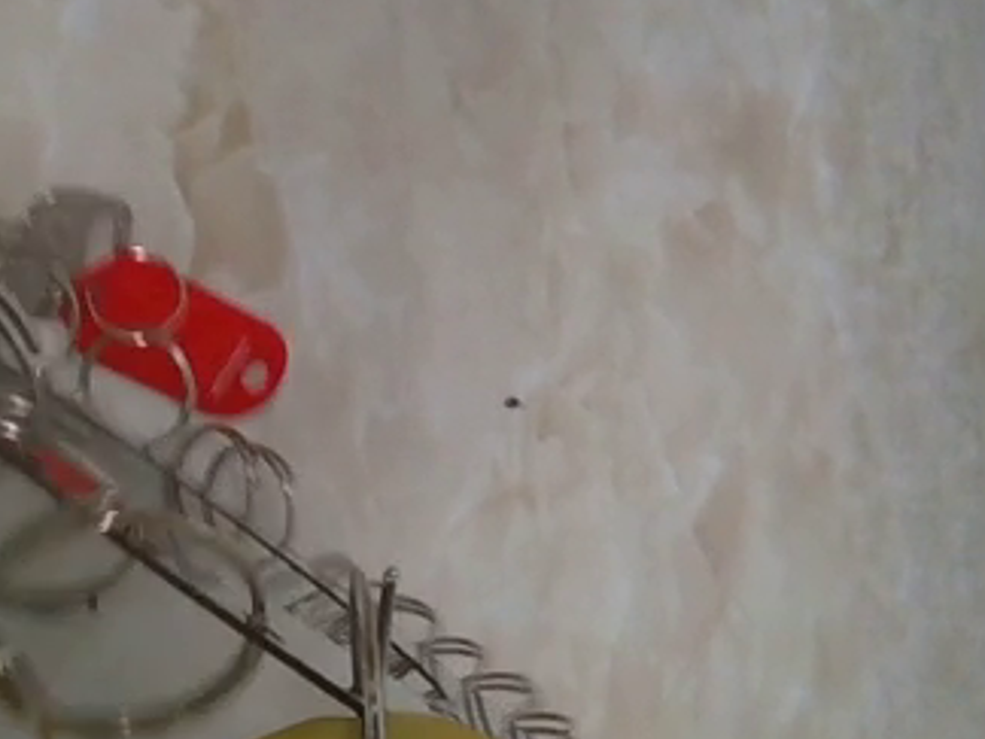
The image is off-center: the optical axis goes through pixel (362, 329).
Using a camera-centered coordinate system with x right, y down, z forward, where is the red-tagged key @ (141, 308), in metres?
(-0.042, -0.004, 0.227)
